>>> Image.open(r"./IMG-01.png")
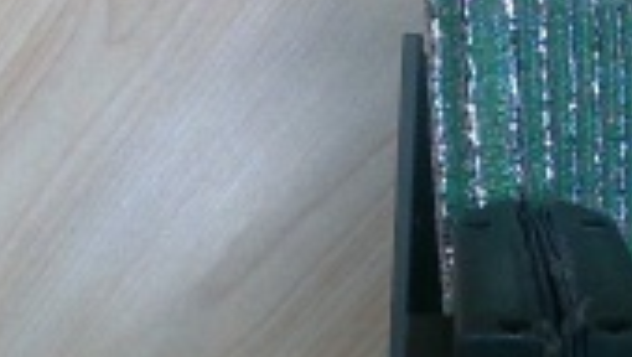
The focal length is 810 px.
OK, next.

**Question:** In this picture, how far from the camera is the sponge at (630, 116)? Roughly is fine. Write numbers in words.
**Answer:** one hundred thirty-two millimetres

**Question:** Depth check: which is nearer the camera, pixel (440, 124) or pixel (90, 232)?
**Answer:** pixel (440, 124)

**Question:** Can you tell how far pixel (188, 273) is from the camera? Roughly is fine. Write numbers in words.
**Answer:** one hundred ninety-three millimetres

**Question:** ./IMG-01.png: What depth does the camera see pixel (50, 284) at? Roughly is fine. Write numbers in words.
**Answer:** two hundred two millimetres

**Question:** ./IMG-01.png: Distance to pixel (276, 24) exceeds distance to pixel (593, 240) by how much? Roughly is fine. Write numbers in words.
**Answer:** eighty-eight millimetres

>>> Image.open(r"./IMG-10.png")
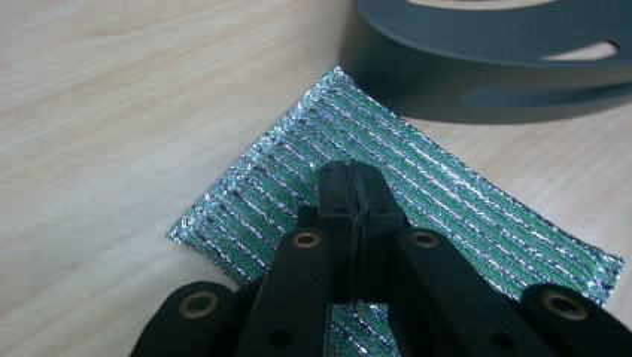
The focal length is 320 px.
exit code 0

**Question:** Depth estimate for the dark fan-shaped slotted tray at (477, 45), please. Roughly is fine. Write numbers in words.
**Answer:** one hundred fifty-nine millimetres

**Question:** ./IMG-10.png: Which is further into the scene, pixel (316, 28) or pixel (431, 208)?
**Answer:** pixel (316, 28)

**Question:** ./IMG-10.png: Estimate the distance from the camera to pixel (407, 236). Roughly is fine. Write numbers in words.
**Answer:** seventy-four millimetres

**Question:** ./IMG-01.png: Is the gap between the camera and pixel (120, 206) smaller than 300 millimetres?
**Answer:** yes

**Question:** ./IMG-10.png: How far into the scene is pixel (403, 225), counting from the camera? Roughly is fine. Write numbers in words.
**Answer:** eighty-one millimetres

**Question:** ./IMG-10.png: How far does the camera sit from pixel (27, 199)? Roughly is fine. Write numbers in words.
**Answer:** one hundred twenty-four millimetres

